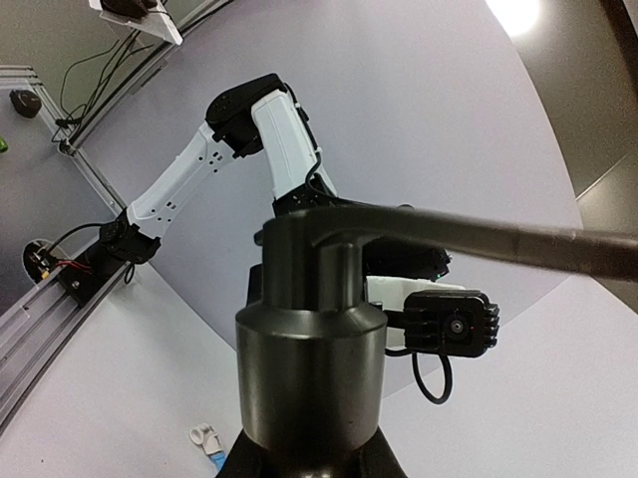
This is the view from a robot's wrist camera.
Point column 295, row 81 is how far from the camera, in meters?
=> 0.629 m.
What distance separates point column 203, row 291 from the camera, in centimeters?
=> 78.6 cm.
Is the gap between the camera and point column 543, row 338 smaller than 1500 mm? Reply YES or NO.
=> YES.
